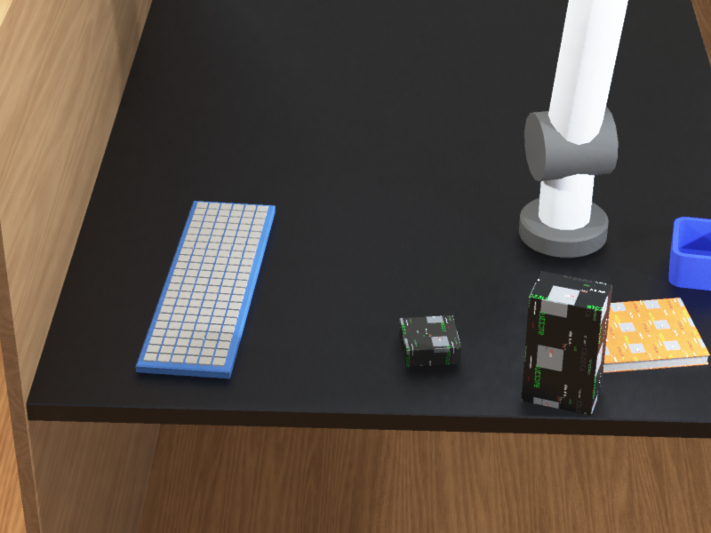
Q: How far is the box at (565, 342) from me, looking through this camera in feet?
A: 7.3
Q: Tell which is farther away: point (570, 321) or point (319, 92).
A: point (319, 92)
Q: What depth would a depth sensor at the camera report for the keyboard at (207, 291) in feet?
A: 8.2
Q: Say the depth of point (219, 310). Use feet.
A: 8.1
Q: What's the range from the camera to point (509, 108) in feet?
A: 9.8
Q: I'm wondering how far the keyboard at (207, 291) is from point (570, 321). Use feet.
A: 1.9
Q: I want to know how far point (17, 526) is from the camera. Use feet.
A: 11.0
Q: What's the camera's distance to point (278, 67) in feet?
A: 10.2
